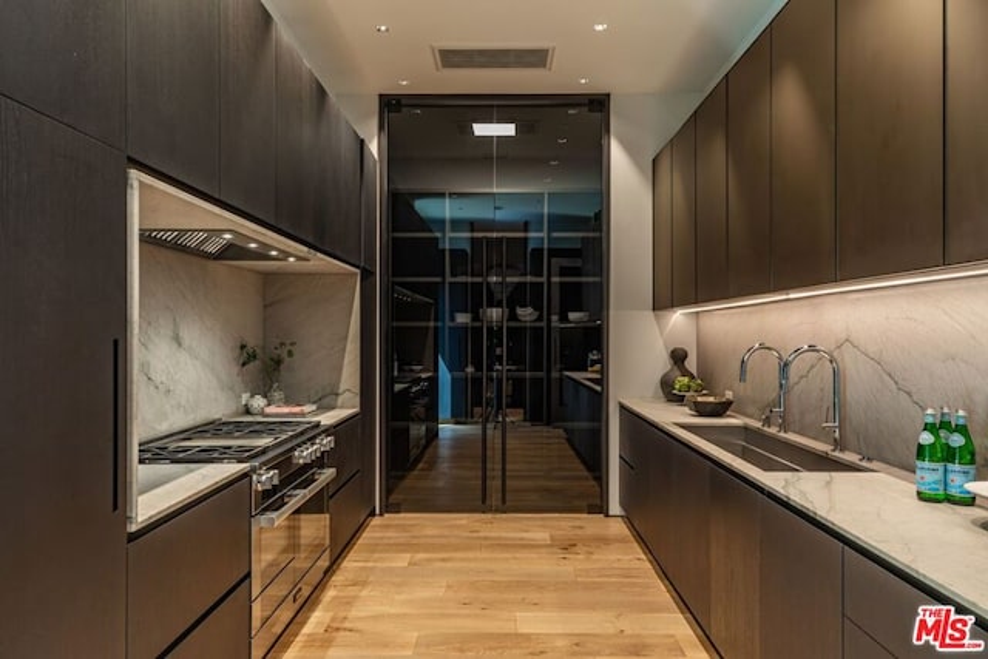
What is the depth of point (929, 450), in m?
1.779
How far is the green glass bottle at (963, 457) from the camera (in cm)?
172.6
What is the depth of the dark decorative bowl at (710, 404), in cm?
368.2
